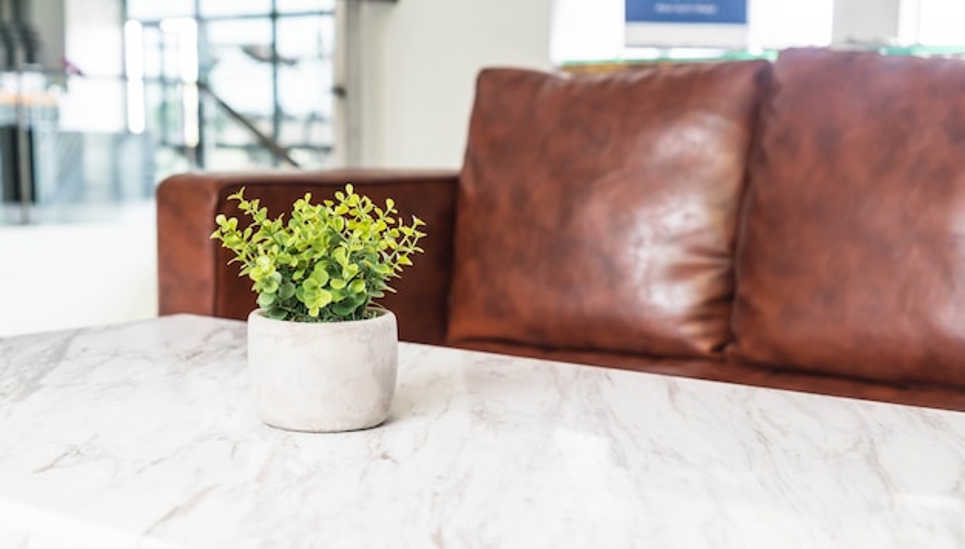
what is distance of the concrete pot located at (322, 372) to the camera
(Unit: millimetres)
1223 millimetres
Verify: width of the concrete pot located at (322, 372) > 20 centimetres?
no
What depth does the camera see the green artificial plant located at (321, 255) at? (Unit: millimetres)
1225 millimetres
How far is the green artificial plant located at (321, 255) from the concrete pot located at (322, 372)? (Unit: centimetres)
8.5 centimetres
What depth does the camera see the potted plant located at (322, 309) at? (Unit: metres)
1.251 metres
